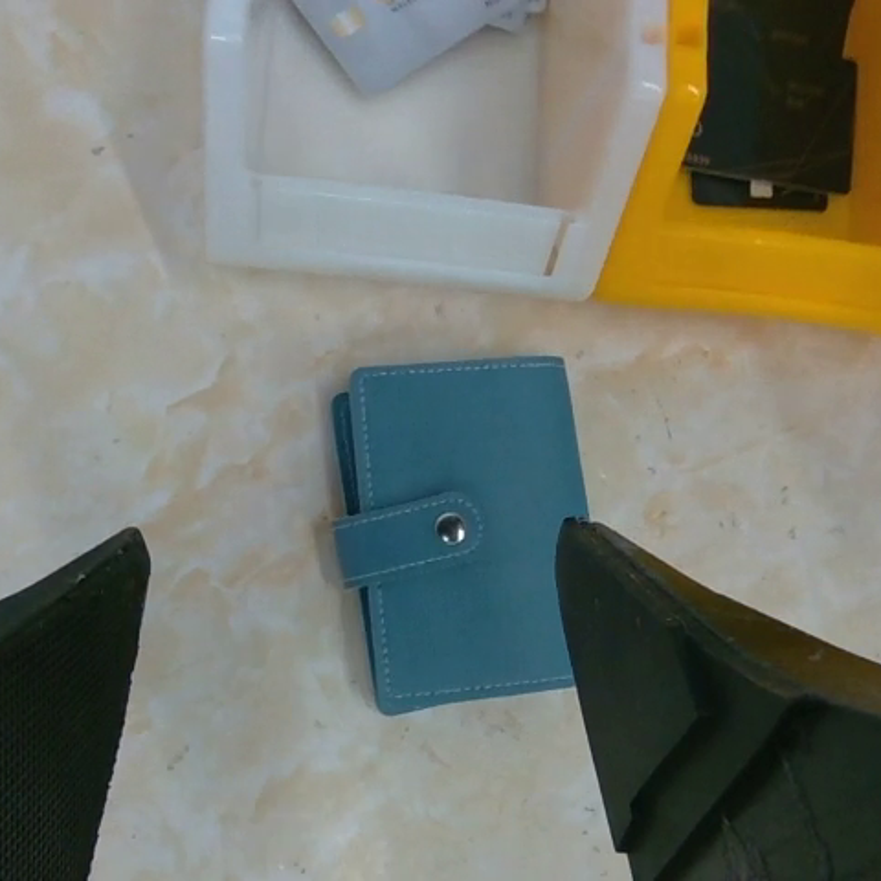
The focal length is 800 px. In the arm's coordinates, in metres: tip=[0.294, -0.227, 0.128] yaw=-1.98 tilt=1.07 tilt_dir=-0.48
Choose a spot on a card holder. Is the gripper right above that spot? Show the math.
Card holder: at (456, 432)
Going straight down, the gripper lands at: (323, 567)
Error right in the picture ≈ 0.040 m
Error up in the picture ≈ 0.041 m
Picture right, in the arm's axes = (cos(yaw), sin(yaw)) = (cos(-1.98), sin(-1.98)) = (-0.398, -0.917)
Picture up, in the arm's axes = (-sin(yaw), cos(yaw)) = (0.917, -0.398)
Move = error right · picture right + error up · picture up = 0.040 · (-0.398, -0.917) + 0.041 · (0.917, -0.398) = (0.022, -0.053) m
Goal = tip + move = (0.294, -0.227) + (0.022, -0.053) = (0.316, -0.280) m
Distance to move = √(0.022² + (-0.053)²) = 0.057 m
Lined up (within 0.02 m)? 0.057 ≥ 0.02, so no
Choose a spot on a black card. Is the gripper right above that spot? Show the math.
Black card: at (775, 129)
Going straight down, the gripper lands at: (323, 567)
Error right in the picture ≈ 0.164 m
Error up in the picture ≈ 0.159 m
Picture right, in the arm's axes = (cos(yaw), sin(yaw)) = (cos(-1.98), sin(-1.98)) = (-0.398, -0.917)
Picture up, in the arm's axes = (-sin(yaw), cos(yaw)) = (0.917, -0.398)
Move = error right · picture right + error up · picture up = 0.164 · (-0.398, -0.917) + 0.159 · (0.917, -0.398) = (0.081, -0.214) m
Goal = tip + move = (0.294, -0.227) + (0.081, -0.214) = (0.375, -0.441) m
Distance to move = √(0.081² + (-0.214)²) = 0.229 m
Lined up (within 0.02 m)? 0.229 ≥ 0.02, so no
